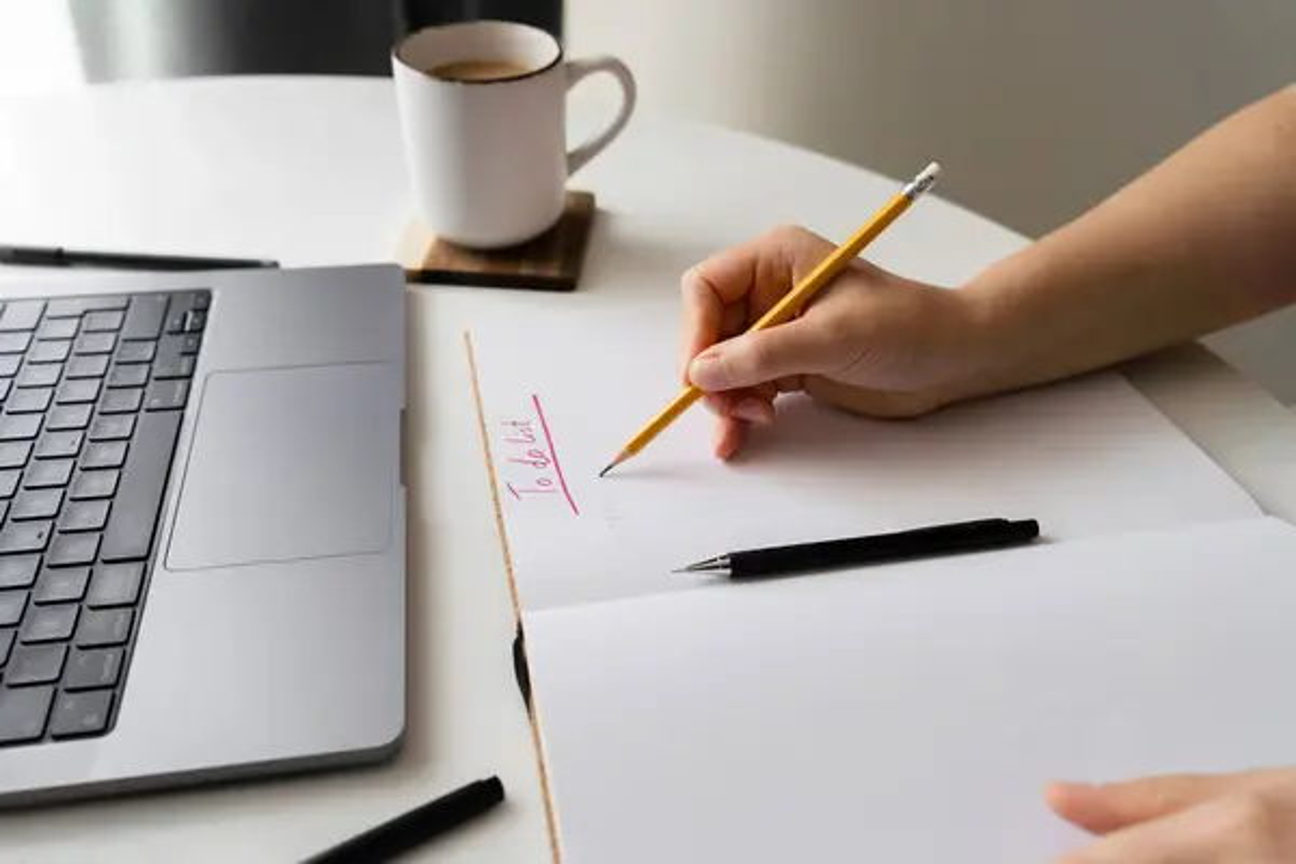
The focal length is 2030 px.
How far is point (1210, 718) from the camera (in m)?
0.685
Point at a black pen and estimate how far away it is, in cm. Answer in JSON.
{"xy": [871, 549], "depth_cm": 74.6}
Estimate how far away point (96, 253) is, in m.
0.941
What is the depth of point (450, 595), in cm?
75.9
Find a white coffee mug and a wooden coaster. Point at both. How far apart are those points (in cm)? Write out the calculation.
White coffee mug: pixel (493, 128), depth: about 91.8 cm
Wooden coaster: pixel (506, 262), depth: about 95.2 cm
Difference across the image: about 5.8 cm
Depth difference = 95.2 - 91.8 = 3.4 cm
Straight-line distance = sqrt(difference across the image^2 + depth difference^2) = sqrt(5.8^2 + 3.4^2) = 6.7 cm
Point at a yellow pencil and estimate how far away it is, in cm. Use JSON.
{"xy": [793, 301], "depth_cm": 83.0}
